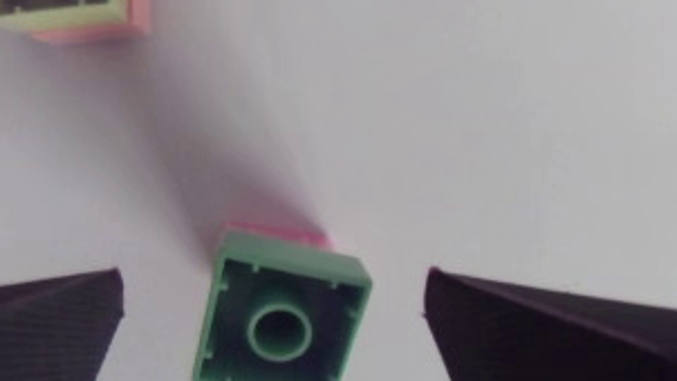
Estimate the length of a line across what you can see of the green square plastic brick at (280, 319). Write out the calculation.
True size ≈ 3.1 cm
Edge pixels: (210, 304), (352, 335)
Size in the image = √((352 − 210)² + (335 − 304)²) = 145 px
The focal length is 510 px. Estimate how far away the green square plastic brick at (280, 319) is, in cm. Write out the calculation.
Distance = focal length × true size / size in the image = 510 × 3.1 / 145 = 10.9 cm
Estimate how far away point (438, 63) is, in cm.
15.0
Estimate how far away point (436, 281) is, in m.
0.100
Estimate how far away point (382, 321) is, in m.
0.156
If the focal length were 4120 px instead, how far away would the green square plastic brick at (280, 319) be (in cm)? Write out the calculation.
Distance = focal length × true size / size in the image = 4120 × 3.1 / 145 = 88.1 cm
